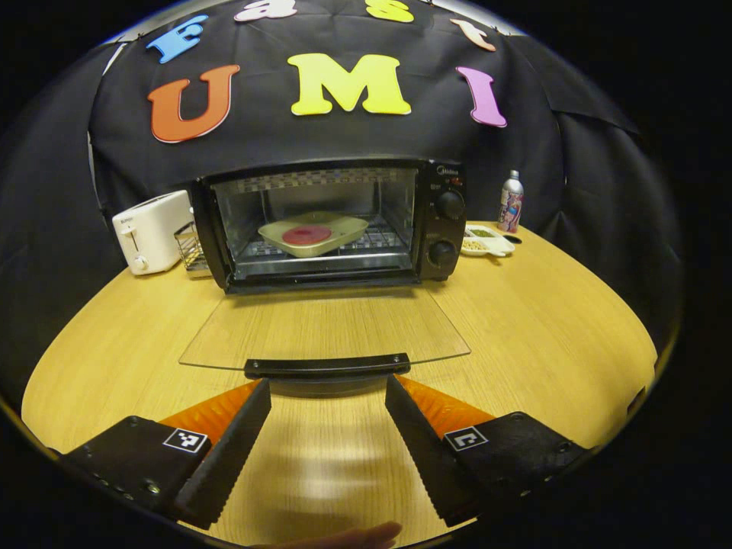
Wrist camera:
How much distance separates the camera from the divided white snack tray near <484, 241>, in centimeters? 44.7 centimeters
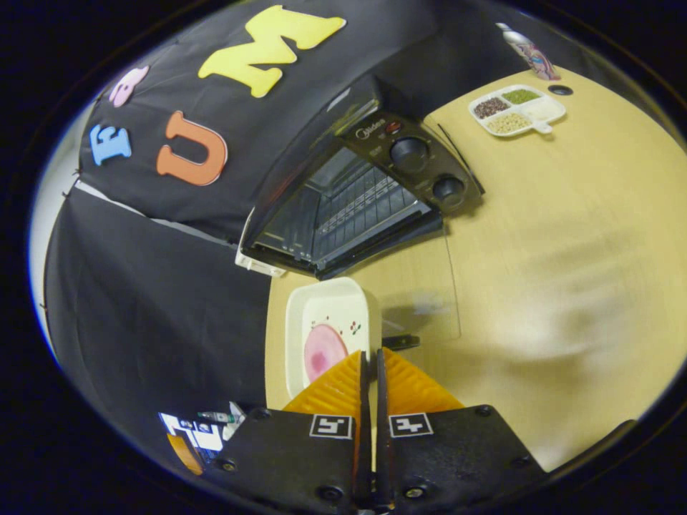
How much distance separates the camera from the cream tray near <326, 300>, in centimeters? 20.8 centimeters
